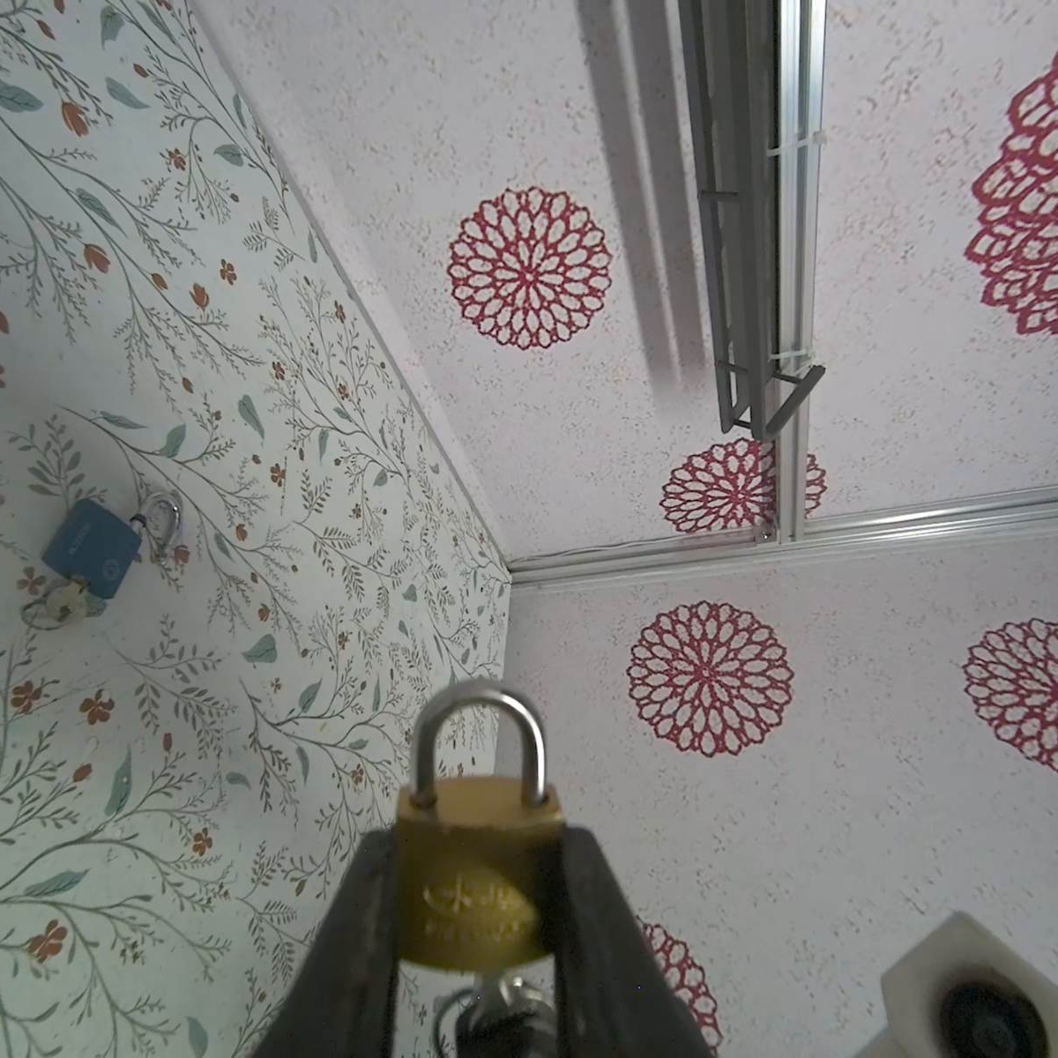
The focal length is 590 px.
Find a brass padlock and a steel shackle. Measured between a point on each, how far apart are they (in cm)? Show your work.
Brass padlock: at (477, 824), depth ≈ 8.3 cm
Steel shackle: at (477, 692), depth ≈ 8.7 cm
Difference in the image plane ≈ 1.6 cm
Depth difference = 8.7 − 8.3 = 0.4 cm
Total distance = √(difference in the image plane² + depth difference²) = √(1.6² + 0.4²) = 1.6 cm
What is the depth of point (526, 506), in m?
0.90
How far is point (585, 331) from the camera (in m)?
0.66
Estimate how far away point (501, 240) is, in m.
0.60
